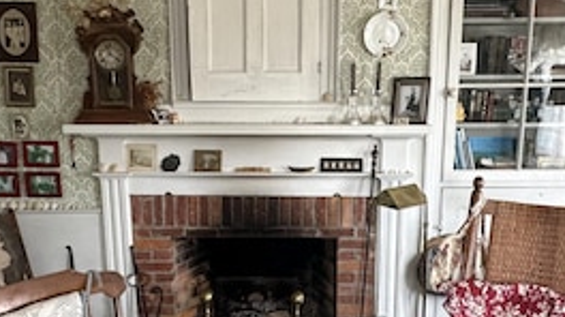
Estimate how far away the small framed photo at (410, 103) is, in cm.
288.9
